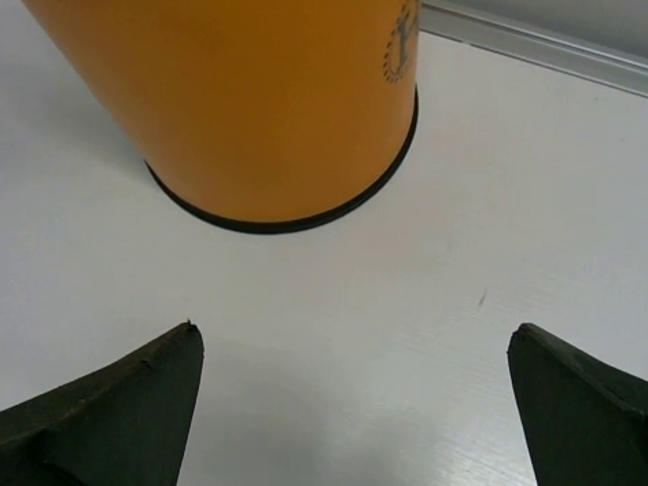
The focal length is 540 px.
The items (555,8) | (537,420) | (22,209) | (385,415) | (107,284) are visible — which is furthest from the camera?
(555,8)

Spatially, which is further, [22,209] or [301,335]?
[22,209]

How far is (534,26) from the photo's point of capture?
0.48m

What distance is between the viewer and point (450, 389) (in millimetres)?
358

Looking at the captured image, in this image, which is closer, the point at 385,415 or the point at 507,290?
the point at 385,415

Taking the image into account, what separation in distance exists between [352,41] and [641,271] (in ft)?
0.89

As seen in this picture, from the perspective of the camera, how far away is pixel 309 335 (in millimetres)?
382

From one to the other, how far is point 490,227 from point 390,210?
7.7cm

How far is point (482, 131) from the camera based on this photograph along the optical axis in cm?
43.2

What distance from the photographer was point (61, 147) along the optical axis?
461 millimetres

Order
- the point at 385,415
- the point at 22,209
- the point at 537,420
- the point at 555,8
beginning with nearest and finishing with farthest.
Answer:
the point at 537,420 → the point at 385,415 → the point at 22,209 → the point at 555,8

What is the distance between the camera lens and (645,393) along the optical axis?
0.09 meters

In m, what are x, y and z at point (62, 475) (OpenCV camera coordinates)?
(-0.038, 0.034, 0.080)

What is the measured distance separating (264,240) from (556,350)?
1.031 ft

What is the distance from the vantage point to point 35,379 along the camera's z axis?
389 millimetres

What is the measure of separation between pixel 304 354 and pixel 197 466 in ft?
0.33

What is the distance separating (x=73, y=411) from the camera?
8.8cm

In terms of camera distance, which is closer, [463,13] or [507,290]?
[507,290]

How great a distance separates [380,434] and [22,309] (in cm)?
27.6

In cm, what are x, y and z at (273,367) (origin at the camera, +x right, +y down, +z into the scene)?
(-3.4, 8.6, 37.6)

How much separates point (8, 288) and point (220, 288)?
16.0 cm

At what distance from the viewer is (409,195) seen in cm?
41.6

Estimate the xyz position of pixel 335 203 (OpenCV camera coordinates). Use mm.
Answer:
(9, -29, 401)
